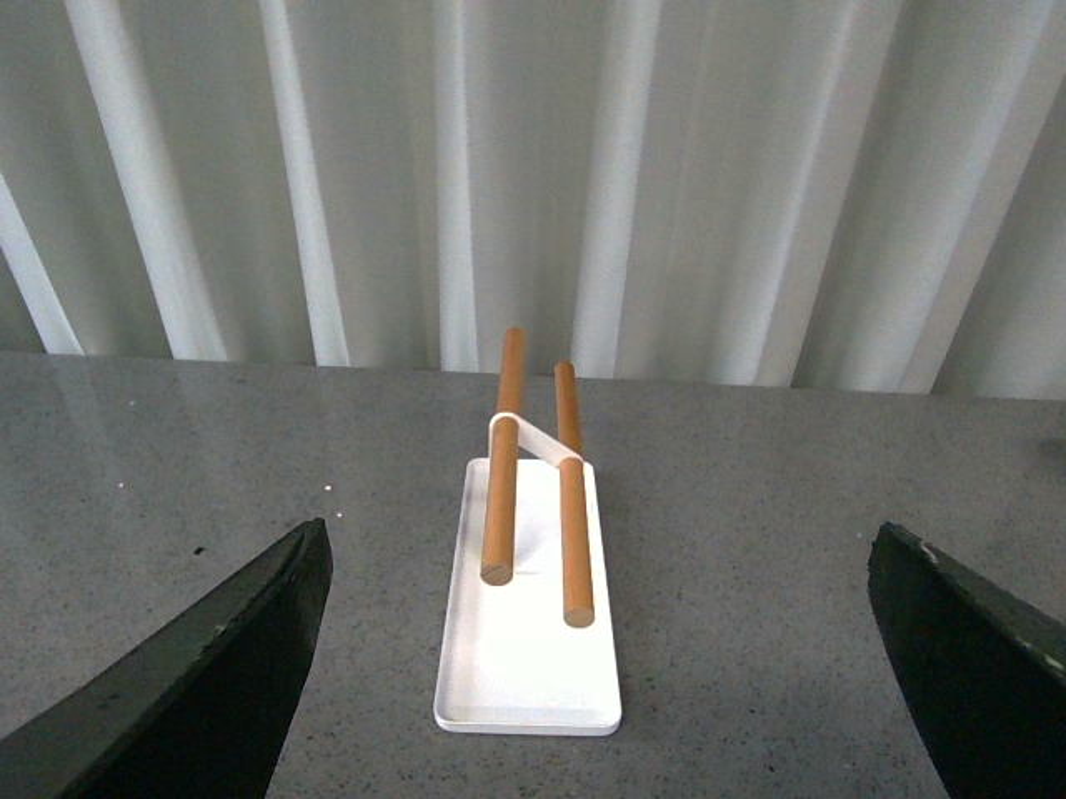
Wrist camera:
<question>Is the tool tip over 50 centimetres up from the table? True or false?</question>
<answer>false</answer>
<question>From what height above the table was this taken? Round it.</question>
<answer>approx. 35 centimetres</answer>
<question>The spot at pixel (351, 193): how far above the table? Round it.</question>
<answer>approx. 19 centimetres</answer>
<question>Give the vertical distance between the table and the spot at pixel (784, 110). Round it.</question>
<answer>approx. 28 centimetres</answer>
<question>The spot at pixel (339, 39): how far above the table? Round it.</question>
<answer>approx. 32 centimetres</answer>
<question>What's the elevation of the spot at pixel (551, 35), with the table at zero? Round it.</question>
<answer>approx. 33 centimetres</answer>
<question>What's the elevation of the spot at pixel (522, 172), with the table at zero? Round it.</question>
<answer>approx. 22 centimetres</answer>
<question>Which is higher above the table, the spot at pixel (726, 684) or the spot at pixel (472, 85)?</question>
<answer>the spot at pixel (472, 85)</answer>
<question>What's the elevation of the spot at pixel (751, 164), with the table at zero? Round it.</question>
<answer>approx. 23 centimetres</answer>
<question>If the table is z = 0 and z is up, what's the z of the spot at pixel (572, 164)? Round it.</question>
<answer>approx. 22 centimetres</answer>
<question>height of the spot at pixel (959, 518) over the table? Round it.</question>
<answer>approx. 0 centimetres</answer>
